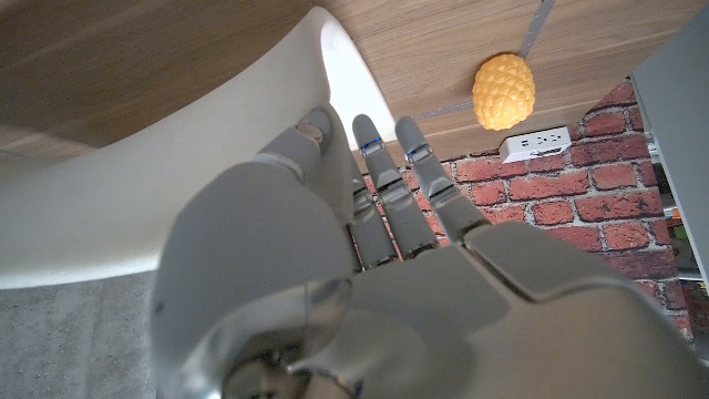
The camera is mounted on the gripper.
(1) How far does the fruit at <504, 91> lie from the point of view of this shot? Answer in centimetres. Digits only.
Solution: 36
(2) How much more distant from the viewpoint is point <632, 53> than point <383, 24>? Answer in centimetres. Digits only.
Solution: 8
(3) Point <143, 317> vs point <604, 151>, which is nearer the lens?
Solution: point <604, 151>
(4) Relative to the camera, is point <466, 119> nearer than point <106, 96>? (Y/N)
Solution: N
